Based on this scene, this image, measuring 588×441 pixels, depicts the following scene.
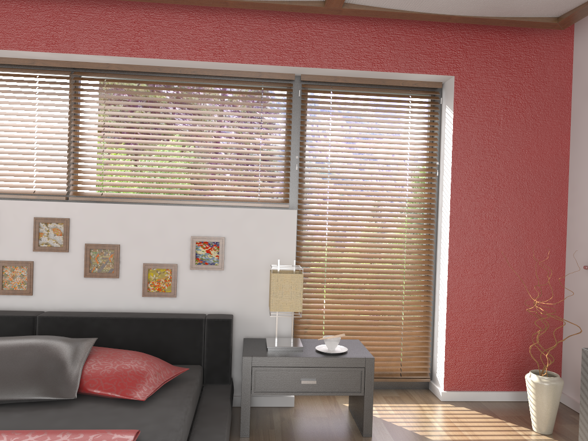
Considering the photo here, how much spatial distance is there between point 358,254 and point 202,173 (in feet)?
3.87

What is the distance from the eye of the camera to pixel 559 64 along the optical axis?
334 centimetres

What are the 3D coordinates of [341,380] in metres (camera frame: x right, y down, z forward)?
(0.25, 0.85, 2.70)

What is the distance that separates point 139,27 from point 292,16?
0.94 m

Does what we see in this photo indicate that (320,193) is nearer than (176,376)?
No

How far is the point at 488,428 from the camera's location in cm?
288

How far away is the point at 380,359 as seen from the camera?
11.3 feet

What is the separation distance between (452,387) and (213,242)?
180 cm

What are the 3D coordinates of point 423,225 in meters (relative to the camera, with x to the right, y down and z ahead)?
(0.88, 0.04, 3.47)

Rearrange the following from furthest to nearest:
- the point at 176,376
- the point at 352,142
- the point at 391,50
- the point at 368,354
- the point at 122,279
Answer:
the point at 352,142
the point at 391,50
the point at 122,279
the point at 368,354
the point at 176,376

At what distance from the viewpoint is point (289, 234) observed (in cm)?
311

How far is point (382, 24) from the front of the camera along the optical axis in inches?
128

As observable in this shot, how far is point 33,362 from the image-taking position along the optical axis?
2.26 m

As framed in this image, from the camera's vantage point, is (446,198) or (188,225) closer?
(188,225)

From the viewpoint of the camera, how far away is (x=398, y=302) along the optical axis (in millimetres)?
3454

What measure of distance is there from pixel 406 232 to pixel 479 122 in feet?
2.80

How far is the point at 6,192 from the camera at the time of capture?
127 inches

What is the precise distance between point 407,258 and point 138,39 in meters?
2.22

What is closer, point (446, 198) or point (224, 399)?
point (224, 399)

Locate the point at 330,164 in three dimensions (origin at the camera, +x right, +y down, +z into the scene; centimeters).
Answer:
(24, -38, 342)

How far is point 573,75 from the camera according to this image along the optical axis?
3.34m

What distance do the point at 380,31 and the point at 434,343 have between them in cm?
210

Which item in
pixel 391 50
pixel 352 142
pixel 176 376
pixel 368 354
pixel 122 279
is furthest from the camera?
pixel 352 142
